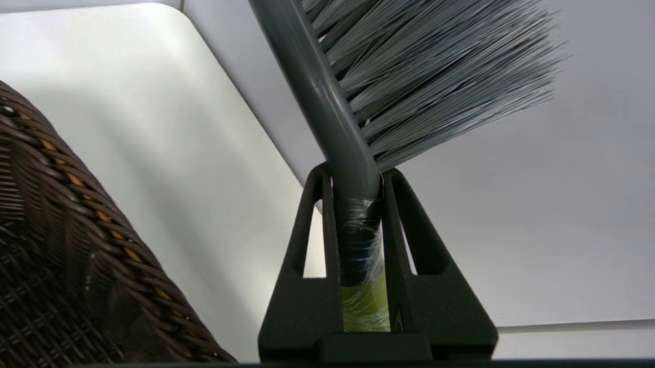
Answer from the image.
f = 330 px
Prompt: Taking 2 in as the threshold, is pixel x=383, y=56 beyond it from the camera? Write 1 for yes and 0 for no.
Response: 1

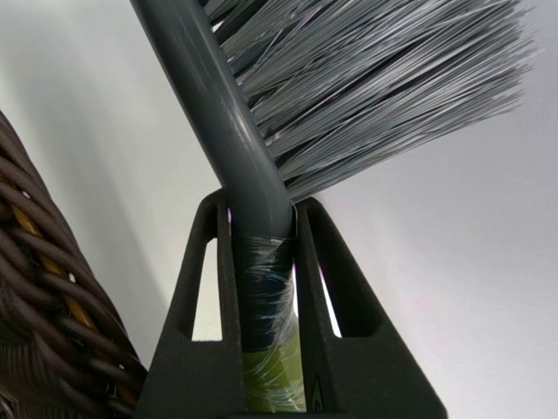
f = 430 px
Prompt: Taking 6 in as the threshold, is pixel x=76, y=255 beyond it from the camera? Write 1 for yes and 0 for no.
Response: 0

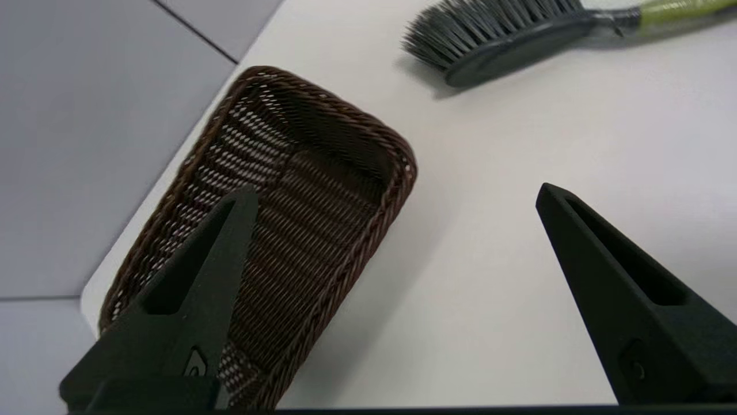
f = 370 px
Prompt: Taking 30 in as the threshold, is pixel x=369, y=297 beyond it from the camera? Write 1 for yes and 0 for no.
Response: 0

